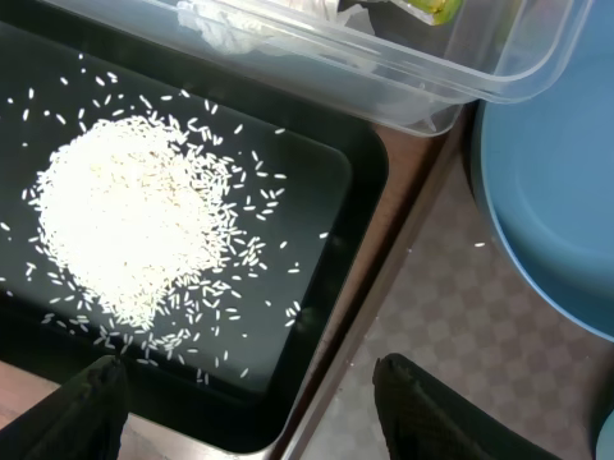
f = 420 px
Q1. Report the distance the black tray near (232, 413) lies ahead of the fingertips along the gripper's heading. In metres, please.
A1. 0.109 m.

